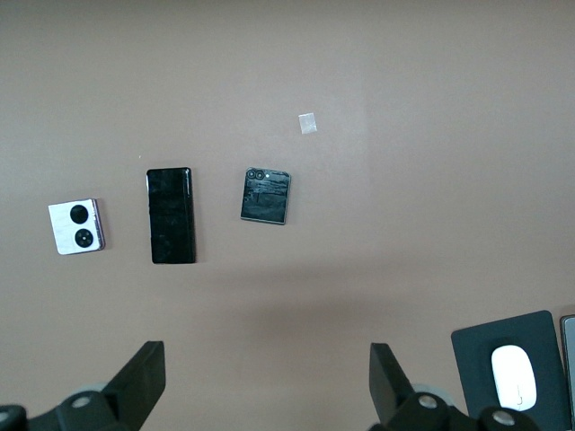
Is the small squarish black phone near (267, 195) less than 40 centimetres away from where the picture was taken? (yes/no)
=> no
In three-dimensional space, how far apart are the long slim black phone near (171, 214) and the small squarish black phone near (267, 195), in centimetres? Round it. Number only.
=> 16
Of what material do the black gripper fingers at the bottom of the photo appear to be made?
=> Black plastic
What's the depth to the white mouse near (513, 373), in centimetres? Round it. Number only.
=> 54
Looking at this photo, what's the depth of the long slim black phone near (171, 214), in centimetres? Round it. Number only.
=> 57
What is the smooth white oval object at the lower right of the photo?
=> A computer mouse
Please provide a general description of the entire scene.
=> A plain beige-grey surface holds a small white phone with two large dark camera circles, a long black phone, a small squarish black phone and a small pale sticker. At the lower right, a white computer mouse rests on a dark pad beside a partly visible device at the photo's edge. Two black gripper fingers extend into view from the bottom.
